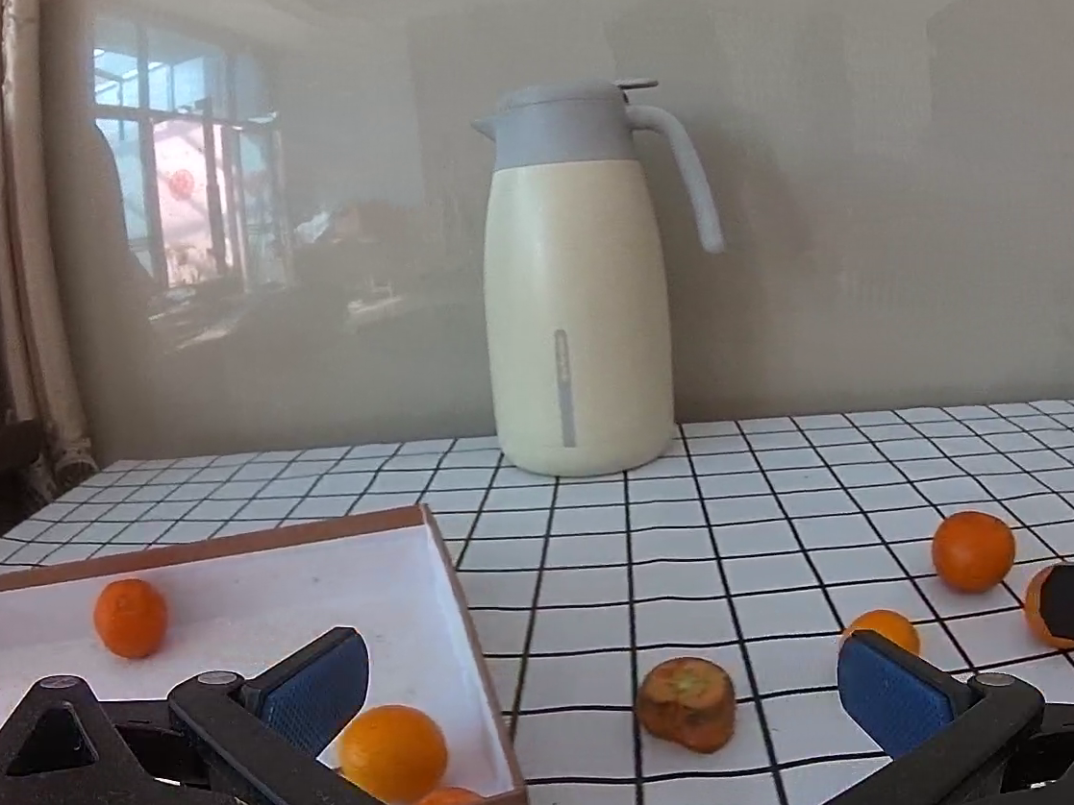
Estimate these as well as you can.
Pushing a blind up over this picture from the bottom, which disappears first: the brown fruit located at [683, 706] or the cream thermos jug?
the brown fruit

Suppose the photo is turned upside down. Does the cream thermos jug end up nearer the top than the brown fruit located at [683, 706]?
no

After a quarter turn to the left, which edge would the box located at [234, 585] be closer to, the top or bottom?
bottom

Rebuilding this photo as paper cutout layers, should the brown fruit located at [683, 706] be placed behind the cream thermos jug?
no

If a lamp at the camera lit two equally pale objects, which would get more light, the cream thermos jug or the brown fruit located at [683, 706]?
the brown fruit

